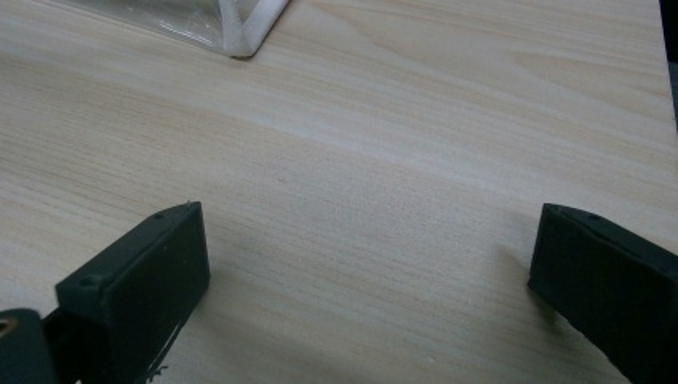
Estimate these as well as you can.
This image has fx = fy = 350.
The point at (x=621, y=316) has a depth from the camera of 2.5 in.
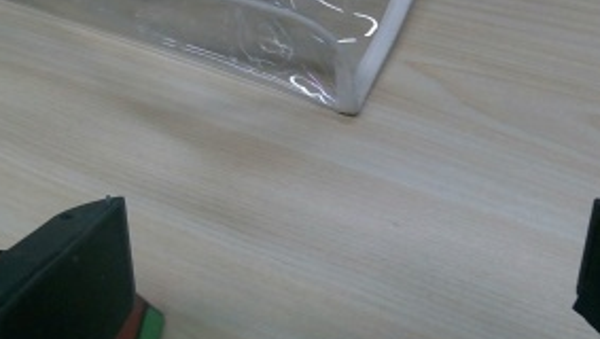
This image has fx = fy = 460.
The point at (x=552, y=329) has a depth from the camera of 6.1 in.
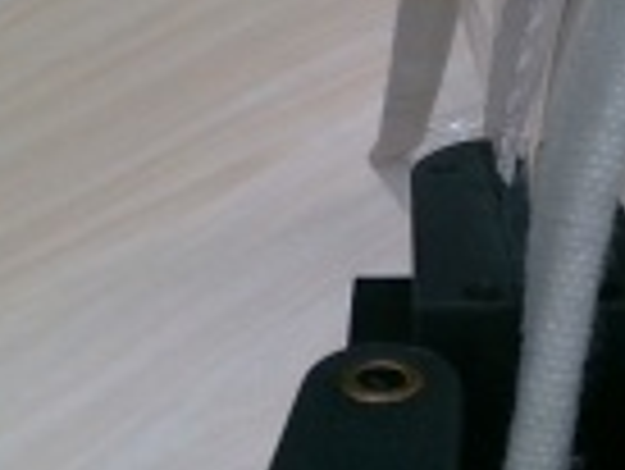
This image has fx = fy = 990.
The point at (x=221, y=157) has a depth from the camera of 12.4 in.
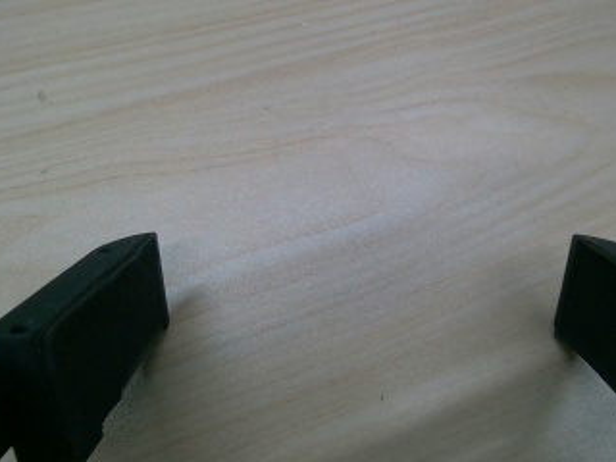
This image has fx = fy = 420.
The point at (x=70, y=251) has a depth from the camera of 4.3 in.
